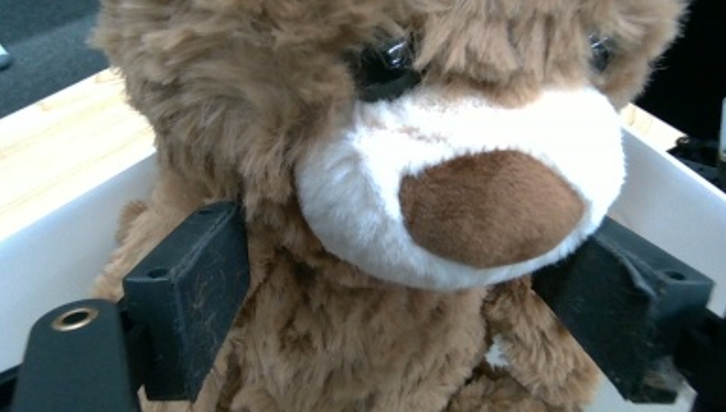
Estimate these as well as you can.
### How much further from the camera does the surface at (79, 108) appear to be than the surface at (653, 47) (millimeters)? Answer in a sentence.
From the camera, the surface at (79, 108) is more distant than the surface at (653, 47) by 242 millimeters.

### Please tell me whether the surface at (264, 290) or the surface at (173, 305) is farther from the camera. Answer in a sentence.
Between the surface at (173, 305) and the surface at (264, 290), the one that lies farther from the camera is the surface at (264, 290).

### Give me the range from the camera to the surface at (17, 59). (Unit: millimeters) Answer in a sentence.
The surface at (17, 59) lies at roughly 1126 millimeters from the camera.

